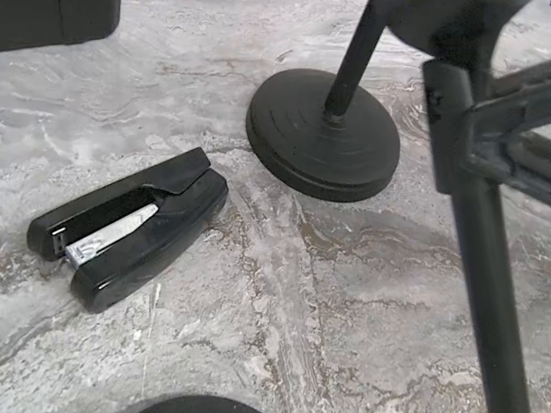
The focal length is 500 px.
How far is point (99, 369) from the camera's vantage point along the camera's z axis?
233 millimetres

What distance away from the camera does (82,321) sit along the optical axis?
244 millimetres

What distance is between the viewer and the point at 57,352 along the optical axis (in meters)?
0.233

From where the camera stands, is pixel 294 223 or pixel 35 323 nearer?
pixel 35 323

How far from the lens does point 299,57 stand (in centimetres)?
43.4

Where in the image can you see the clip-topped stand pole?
(493, 324)

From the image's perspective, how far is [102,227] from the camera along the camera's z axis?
0.259 meters

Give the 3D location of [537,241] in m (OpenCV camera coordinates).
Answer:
(0.197, 0.026, 0.368)

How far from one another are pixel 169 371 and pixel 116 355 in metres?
0.026

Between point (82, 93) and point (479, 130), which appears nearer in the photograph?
point (479, 130)

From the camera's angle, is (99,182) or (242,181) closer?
(99,182)

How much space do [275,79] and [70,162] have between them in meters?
0.158

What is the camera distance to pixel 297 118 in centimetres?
35.4

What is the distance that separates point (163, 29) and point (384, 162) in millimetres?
199

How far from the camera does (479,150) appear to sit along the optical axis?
0.497 ft

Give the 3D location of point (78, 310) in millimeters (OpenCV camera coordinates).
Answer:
(-100, 50, 248)

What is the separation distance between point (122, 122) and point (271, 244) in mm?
125

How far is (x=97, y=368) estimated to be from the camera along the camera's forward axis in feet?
0.764
